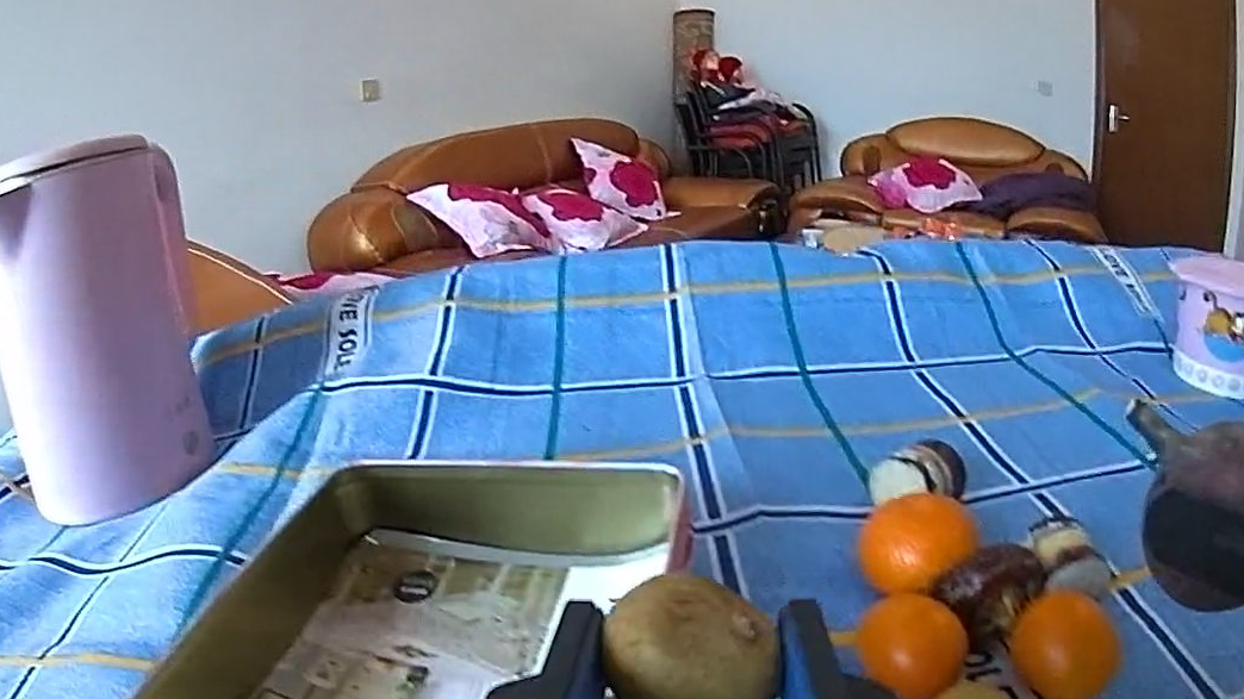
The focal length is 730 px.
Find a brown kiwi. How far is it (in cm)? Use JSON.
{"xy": [690, 649], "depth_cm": 10.4}
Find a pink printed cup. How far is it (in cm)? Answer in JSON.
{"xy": [1226, 326], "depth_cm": 40.2}
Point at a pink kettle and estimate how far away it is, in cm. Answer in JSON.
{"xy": [86, 338], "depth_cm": 29.9}
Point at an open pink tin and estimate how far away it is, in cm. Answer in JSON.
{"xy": [379, 506], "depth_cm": 29.5}
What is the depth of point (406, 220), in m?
2.268
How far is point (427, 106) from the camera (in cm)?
267.1
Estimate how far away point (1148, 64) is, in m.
3.149
